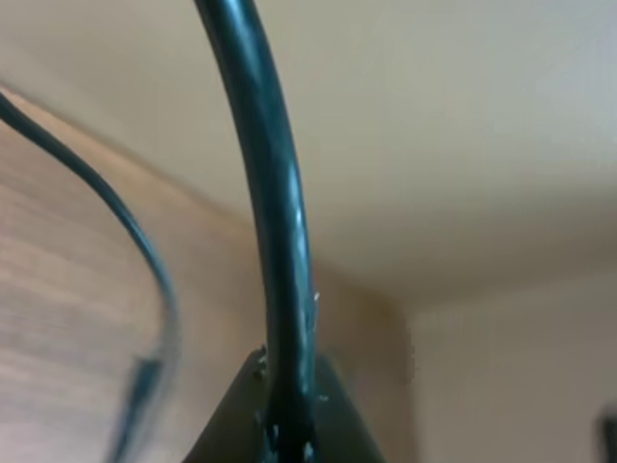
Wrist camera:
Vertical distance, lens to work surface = 46.3 cm.
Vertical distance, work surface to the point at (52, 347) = 0.0 cm.
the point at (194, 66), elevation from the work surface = 15.5 cm.
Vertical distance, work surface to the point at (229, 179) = 4.8 cm.
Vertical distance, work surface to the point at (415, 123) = 27.5 cm.
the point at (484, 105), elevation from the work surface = 34.3 cm.
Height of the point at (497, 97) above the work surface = 35.8 cm.
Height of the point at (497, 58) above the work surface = 37.8 cm.
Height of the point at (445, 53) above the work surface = 34.4 cm.
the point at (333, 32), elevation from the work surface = 28.0 cm.
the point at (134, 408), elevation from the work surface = 0.0 cm.
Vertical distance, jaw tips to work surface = 40.1 cm.
